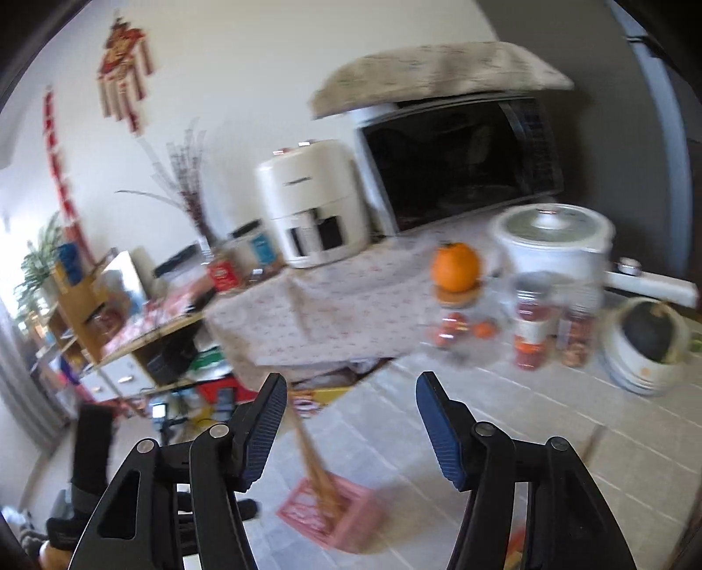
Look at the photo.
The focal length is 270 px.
What's the z-distance of pixel (423, 301) from the camera? In centimetres, please. Answer: 65.7 cm.
Which is at less depth: pixel (328, 351) or pixel (388, 169)? Answer: Pixel (388, 169).
What's the additional depth of pixel (359, 265) compared with pixel (473, 425)? In centimetres, please. Answer: 55.3 cm.
